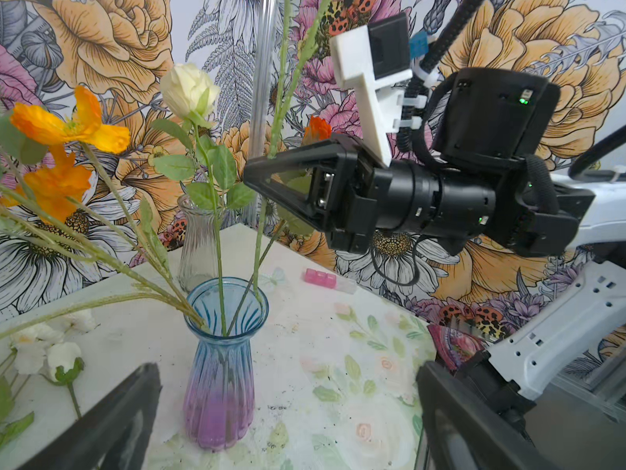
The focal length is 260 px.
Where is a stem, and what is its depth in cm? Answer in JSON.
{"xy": [69, 385], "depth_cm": 42.5}
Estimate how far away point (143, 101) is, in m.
0.60
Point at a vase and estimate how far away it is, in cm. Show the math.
Pixel: (218, 401)
Edges: (217, 449), (229, 277)
Span in pixels = sqrt((229 - 217)^2 + (449 - 277)^2) = 172 px
True span ≈ 23.1 cm
Distance = focal length * true span / span in pixels = 260 * 23.1 / 172 = 34.9 cm
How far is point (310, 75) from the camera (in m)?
0.77
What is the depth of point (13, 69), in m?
0.42
